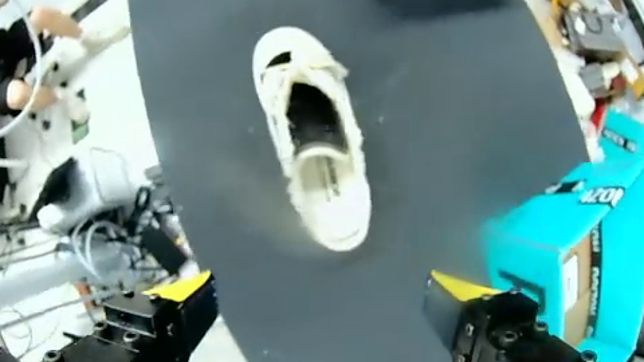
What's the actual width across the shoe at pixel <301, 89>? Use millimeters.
Around 83 millimeters across.
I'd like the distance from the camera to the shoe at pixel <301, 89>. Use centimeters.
Around 28.1 centimeters.
